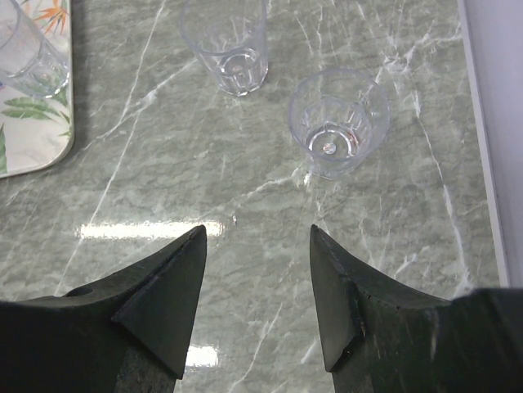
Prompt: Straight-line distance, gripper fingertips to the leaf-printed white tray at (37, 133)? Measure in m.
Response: approximately 0.381 meters

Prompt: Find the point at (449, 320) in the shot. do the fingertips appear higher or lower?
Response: higher

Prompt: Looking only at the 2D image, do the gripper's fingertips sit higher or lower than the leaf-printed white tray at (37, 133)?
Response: lower

